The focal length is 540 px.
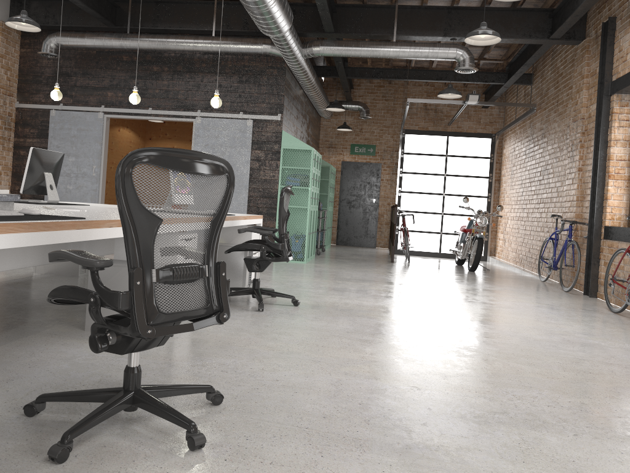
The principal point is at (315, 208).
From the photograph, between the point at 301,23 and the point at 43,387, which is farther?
the point at 301,23

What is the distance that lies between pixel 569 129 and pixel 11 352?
799cm

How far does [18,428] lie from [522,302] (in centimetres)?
529

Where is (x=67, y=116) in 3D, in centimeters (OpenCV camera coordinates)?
(-415, -154, 913)

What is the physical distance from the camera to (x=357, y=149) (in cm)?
1357

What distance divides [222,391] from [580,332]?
11.1ft

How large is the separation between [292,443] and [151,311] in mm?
743

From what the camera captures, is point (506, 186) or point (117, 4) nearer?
point (117, 4)

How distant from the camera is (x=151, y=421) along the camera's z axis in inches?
86.3

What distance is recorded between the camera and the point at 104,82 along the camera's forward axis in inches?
357

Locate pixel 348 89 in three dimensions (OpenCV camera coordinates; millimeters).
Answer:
(749, -2660, 12167)

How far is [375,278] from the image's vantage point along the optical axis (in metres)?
7.41

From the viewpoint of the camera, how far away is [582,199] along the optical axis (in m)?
7.62

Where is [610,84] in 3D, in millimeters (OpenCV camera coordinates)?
(3724, -1566, 6878)

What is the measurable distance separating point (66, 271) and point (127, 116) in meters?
3.94

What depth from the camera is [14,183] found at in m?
9.26

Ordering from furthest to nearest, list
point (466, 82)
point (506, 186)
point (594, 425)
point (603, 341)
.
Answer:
point (506, 186), point (466, 82), point (603, 341), point (594, 425)

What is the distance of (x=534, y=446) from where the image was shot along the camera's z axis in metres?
2.20

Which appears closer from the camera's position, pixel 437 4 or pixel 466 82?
pixel 437 4

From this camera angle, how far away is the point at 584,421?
252 centimetres

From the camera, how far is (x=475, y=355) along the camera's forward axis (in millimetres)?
3594

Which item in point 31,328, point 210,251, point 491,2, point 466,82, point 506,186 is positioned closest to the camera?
point 210,251

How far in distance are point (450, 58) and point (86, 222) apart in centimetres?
650
